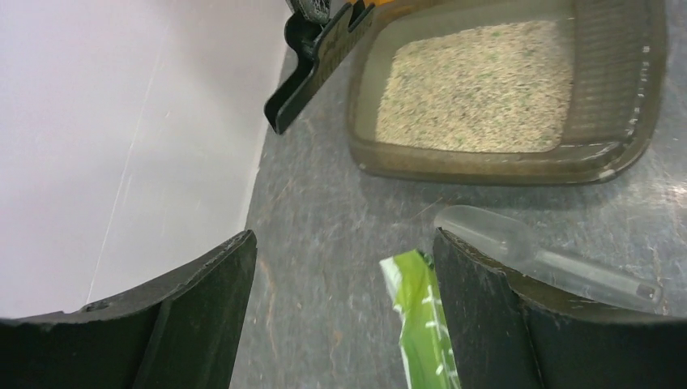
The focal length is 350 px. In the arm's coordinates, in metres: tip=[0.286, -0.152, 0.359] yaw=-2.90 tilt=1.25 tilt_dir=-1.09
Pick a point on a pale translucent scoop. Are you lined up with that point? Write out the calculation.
Pale translucent scoop: pixel (499, 235)
Going straight down, the gripper lands at: (514, 279)
Error right in the picture ≈ -0.009 m
Error up in the picture ≈ 0.054 m
Picture right, in the arm's axes = (cos(yaw), sin(yaw)) = (cos(-2.90), sin(-2.90)) = (-0.971, -0.239)
Picture up, in the arm's axes = (-sin(yaw), cos(yaw)) = (0.239, -0.971)
Move = error right × picture right + error up × picture up = -0.009 × (-0.971, -0.239) + 0.054 × (0.239, -0.971) = (0.022, -0.050) m
Goal = tip + move = (0.286, -0.152) + (0.022, -0.050) = (0.308, -0.202) m
Distance to move = √(0.022² + (-0.050)²) = 0.055 m
Lined up (within 0.02 m)? 0.055 ≥ 0.02, so no
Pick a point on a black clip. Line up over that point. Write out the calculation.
Black clip: pixel (322, 46)
Going straight down, the gripper lands at: (514, 279)
Error right in the picture ≈ -0.013 m
Error up in the picture ≈ 0.103 m
Picture right, in the arm's axes = (cos(yaw), sin(yaw)) = (cos(-2.90), sin(-2.90)) = (-0.971, -0.239)
Picture up, in the arm's axes = (-sin(yaw), cos(yaw)) = (0.239, -0.971)
Move = error right × picture right + error up × picture up = -0.013 × (-0.971, -0.239) + 0.103 × (0.239, -0.971) = (0.037, -0.097) m
Goal = tip + move = (0.286, -0.152) + (0.037, -0.097) = (0.323, -0.249) m
Distance to move = √(0.037² + (-0.097)²) = 0.104 m
Lined up before the move (within 0.02 m)? 0.104 ≥ 0.02, so no
